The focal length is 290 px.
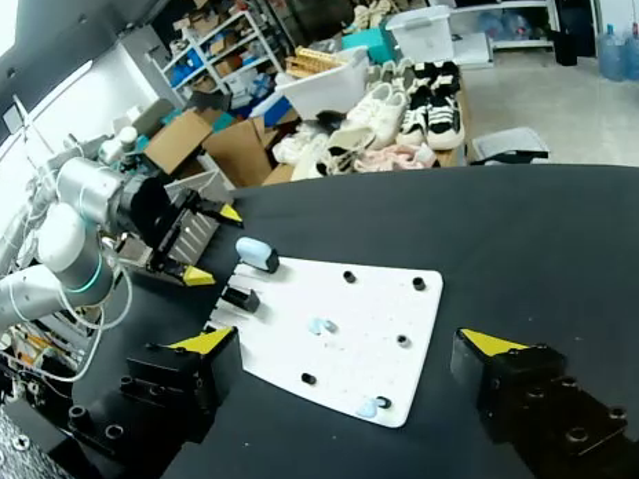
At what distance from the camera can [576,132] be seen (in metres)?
1.13

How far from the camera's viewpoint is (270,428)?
260 millimetres

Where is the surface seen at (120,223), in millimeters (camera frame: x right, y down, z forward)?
(-285, -19, 344)

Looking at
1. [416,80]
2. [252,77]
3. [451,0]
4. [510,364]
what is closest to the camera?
[510,364]

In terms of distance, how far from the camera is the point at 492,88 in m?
1.77

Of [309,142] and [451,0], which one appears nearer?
[309,142]

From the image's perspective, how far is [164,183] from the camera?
1.29 m

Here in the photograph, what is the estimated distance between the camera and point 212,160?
1.58 metres

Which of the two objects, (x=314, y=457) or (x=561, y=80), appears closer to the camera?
(x=314, y=457)

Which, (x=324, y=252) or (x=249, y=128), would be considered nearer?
(x=324, y=252)

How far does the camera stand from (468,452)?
16.5 cm

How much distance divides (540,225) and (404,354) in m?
0.20

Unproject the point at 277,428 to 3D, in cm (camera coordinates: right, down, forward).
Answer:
(-4.8, 19.9, 25.7)

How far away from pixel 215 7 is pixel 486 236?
4.16 meters

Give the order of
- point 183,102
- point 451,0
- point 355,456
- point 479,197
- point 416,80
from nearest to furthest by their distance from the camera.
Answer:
point 355,456, point 479,197, point 416,80, point 451,0, point 183,102

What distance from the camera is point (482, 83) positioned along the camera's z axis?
187.7 centimetres

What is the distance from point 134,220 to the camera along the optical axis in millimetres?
317

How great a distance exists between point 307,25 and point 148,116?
7.805 feet

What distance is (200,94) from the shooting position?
12.788ft

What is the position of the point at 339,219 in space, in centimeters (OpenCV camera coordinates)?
(2.8, -2.8, 41.2)

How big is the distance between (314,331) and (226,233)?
0.31m

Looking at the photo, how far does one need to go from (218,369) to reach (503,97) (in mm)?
2356

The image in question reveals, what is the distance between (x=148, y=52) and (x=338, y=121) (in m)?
5.20
